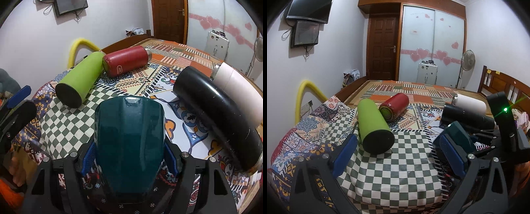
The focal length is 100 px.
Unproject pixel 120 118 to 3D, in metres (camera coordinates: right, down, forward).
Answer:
(-0.006, 0.007, 0.079)

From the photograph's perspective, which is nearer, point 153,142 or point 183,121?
point 153,142

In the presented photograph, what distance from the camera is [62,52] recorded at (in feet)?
2.779

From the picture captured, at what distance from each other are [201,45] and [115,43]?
1662 mm

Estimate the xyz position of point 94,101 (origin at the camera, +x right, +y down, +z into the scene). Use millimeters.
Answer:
(-67, -15, 196)

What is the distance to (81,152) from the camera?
78mm

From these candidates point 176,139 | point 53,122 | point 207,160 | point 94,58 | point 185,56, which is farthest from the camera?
point 185,56

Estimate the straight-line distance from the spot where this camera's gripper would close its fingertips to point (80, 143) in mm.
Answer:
79

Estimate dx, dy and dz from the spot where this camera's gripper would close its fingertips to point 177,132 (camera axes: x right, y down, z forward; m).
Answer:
(0.071, -0.003, 0.005)

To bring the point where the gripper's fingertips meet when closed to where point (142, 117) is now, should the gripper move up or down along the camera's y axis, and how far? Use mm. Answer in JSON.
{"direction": "up", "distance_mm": 30}

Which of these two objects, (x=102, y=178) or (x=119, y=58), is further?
(x=119, y=58)

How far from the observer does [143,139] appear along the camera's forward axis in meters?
0.074

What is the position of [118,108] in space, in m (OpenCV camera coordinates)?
(-0.008, 0.000, 0.082)

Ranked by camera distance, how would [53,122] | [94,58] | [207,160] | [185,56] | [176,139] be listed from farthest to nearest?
[185,56] > [94,58] > [53,122] > [176,139] > [207,160]

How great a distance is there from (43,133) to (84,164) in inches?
6.70

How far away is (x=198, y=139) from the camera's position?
12.1cm

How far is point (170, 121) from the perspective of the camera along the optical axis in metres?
0.147

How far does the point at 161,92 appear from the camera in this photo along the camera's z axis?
0.630 ft

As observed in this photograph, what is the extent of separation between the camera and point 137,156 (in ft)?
0.231

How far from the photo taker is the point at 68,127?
162 mm

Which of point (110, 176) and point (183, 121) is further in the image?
point (183, 121)

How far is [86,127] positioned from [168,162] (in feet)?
0.444

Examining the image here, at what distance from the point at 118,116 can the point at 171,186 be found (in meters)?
0.105

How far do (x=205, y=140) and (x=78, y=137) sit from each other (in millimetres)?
199

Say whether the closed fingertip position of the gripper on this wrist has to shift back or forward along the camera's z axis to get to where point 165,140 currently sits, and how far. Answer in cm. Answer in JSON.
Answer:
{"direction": "back", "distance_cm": 3.3}

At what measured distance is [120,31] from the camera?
138.7cm

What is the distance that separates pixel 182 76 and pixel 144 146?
0.116m
